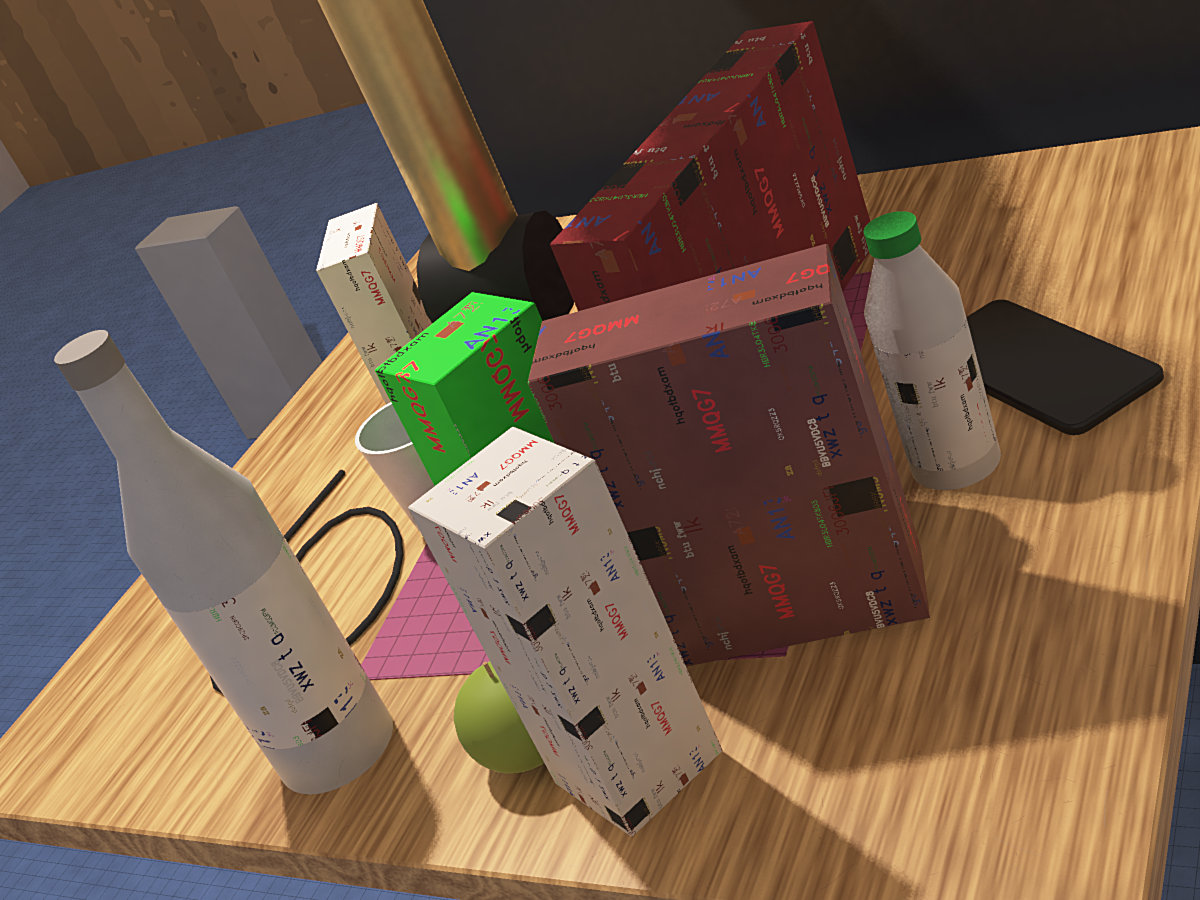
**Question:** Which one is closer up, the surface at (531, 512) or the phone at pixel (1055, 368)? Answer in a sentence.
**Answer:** When the surface at (531, 512) and the phone at pixel (1055, 368) are compared by distance to the camera, the closer is the surface at (531, 512).

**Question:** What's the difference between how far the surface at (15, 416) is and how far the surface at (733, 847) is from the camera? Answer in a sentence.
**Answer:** Relative to the camera, the surface at (15, 416) is deeper than the surface at (733, 847) by 104 inches.

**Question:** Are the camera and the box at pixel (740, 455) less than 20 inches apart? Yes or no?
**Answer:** no

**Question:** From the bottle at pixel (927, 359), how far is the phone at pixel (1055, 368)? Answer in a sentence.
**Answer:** The vector from the bottle at pixel (927, 359) to the phone at pixel (1055, 368) has a length of 6 inches.

